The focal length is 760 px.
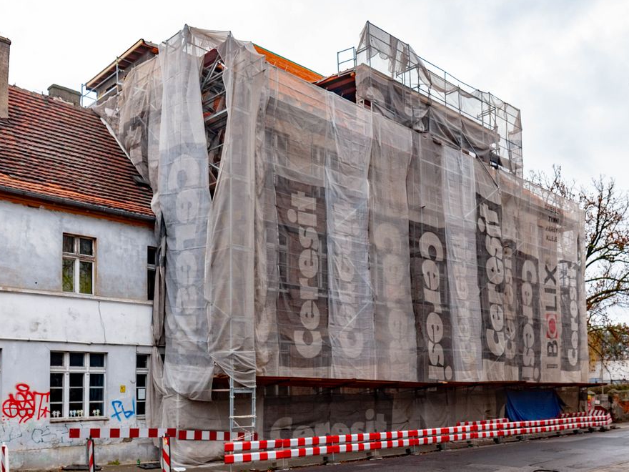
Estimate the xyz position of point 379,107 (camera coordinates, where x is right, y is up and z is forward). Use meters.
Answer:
(2.07, 4.05, 23.91)

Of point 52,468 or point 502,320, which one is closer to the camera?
point 52,468

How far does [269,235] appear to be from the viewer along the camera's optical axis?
19.1 m

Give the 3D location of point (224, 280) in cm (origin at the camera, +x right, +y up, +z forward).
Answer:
(-208, -104, 1769)

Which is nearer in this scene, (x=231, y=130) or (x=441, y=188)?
(x=231, y=130)

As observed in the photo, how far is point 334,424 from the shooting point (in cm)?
2053

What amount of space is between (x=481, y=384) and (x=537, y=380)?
4.78 metres

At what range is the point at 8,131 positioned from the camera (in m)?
19.6

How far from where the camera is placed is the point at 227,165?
18.1 m

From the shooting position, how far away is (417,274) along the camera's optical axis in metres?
23.4

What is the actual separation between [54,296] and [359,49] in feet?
39.9

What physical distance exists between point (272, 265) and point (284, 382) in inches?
114

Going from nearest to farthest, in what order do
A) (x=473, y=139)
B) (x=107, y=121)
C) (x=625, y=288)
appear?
1. (x=107, y=121)
2. (x=473, y=139)
3. (x=625, y=288)

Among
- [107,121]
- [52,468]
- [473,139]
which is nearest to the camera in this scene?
[52,468]

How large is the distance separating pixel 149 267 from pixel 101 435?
19.5ft

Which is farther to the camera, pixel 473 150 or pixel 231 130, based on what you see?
pixel 473 150

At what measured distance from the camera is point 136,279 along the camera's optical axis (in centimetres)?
1917

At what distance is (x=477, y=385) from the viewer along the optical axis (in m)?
25.2

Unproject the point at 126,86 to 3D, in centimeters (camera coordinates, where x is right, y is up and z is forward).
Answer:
(-546, 433, 2242)

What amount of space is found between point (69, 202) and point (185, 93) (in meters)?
4.01

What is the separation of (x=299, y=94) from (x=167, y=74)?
350 centimetres

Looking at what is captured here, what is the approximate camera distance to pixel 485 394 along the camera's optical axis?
26745 millimetres

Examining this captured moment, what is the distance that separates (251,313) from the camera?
17.9 metres
